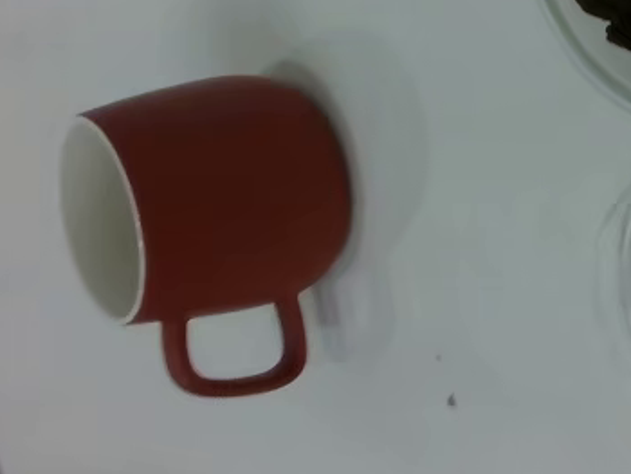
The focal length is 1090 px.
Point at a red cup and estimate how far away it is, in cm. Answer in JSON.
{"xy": [204, 188], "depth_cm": 38.2}
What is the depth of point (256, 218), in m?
0.395
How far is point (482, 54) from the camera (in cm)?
35.0
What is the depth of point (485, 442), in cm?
38.7
